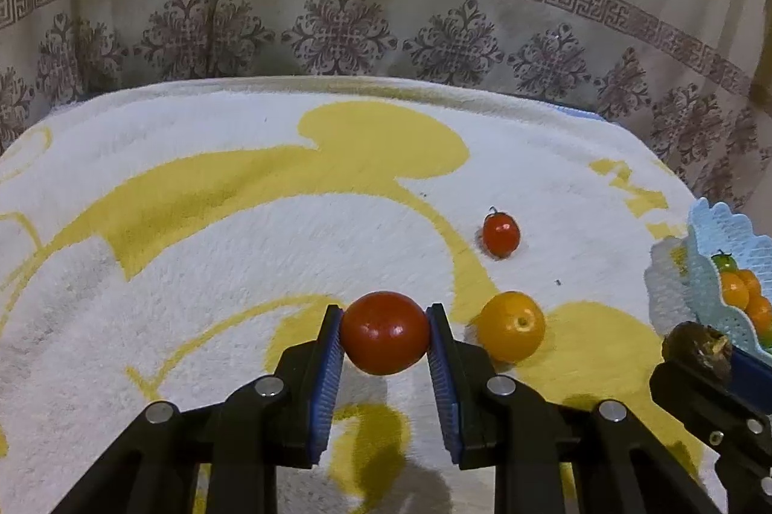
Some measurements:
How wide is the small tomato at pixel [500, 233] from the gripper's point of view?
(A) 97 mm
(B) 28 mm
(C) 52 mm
(B) 28 mm

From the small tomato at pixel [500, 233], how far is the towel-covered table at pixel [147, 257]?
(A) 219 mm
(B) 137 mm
(A) 219 mm

